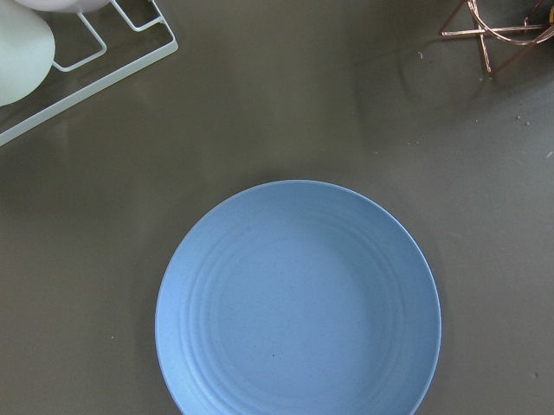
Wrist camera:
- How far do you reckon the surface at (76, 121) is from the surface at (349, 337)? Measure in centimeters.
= 30.4
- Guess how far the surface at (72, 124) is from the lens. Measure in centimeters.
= 35.6
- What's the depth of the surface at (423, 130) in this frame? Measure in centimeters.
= 36.6
